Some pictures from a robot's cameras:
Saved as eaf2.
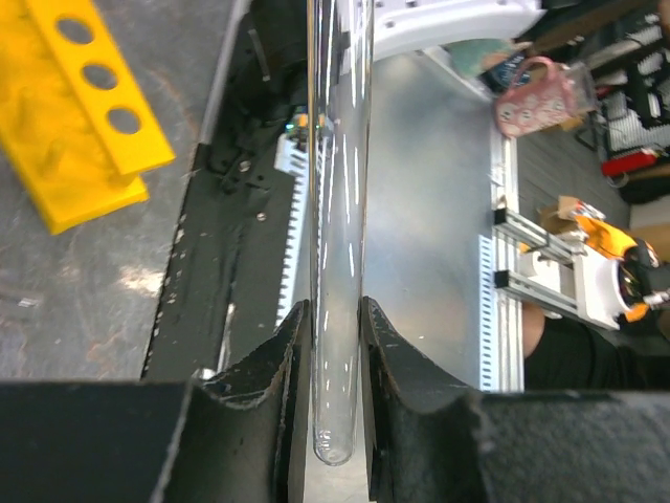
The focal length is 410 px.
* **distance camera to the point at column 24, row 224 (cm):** 30.2
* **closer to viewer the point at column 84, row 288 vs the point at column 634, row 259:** point at column 84, row 288
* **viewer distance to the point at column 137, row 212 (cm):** 35.4
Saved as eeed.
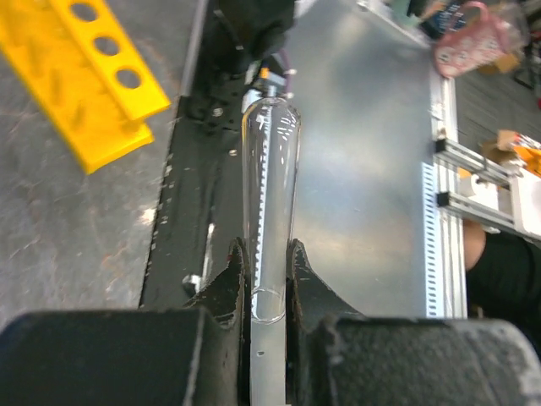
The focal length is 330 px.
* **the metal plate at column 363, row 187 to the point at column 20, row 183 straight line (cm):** 44.9
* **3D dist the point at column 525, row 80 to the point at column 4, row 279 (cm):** 421.1
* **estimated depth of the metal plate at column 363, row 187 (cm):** 54.1
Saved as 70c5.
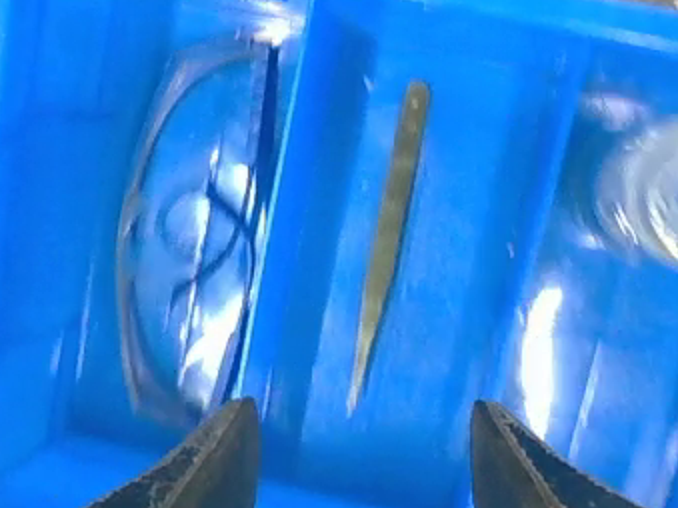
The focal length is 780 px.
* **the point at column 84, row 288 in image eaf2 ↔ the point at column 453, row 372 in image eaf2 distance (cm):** 46.2
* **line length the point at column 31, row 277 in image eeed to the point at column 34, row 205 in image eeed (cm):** 6.6
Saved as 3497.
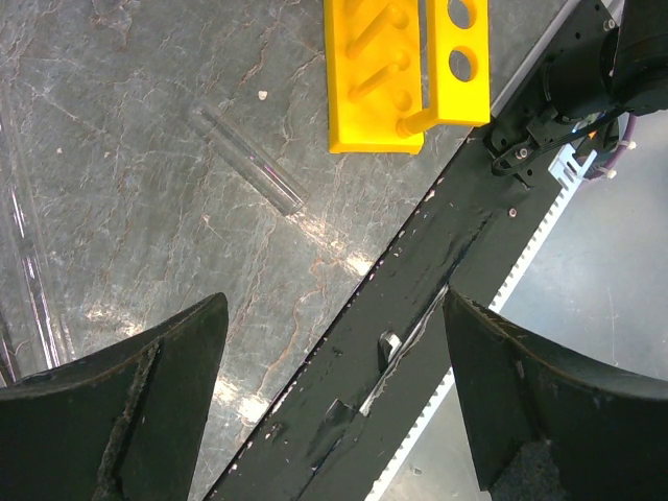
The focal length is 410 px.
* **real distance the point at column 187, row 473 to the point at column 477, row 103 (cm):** 24.4
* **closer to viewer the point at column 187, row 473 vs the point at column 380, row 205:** point at column 187, row 473
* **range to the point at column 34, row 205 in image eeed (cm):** 30.6
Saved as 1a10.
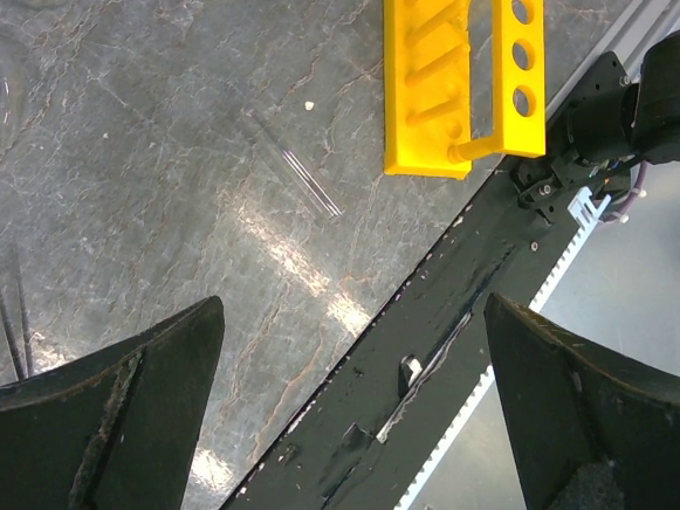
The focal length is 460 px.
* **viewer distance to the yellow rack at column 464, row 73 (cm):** 37.4
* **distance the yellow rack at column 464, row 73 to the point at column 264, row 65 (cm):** 16.5
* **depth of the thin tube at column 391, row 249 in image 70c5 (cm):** 29.6
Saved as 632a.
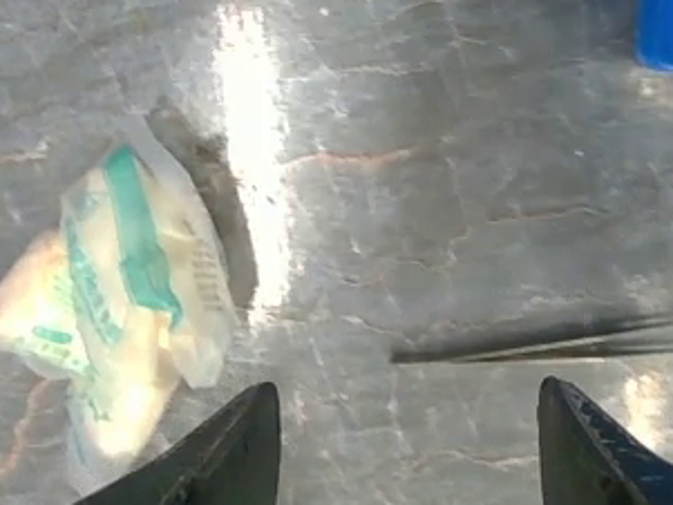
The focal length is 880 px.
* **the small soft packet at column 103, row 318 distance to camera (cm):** 26.5
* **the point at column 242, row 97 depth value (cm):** 29.4
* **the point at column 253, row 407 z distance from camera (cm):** 12.9
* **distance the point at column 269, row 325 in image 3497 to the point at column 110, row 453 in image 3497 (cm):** 23.4
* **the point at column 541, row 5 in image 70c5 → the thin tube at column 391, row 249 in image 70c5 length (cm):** 11.4
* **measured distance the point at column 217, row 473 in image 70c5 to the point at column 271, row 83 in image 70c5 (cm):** 21.3
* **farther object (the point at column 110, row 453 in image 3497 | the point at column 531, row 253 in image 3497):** point at column 531, row 253 in image 3497
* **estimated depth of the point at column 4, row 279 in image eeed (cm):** 28.5
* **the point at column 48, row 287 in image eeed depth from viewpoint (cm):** 30.1
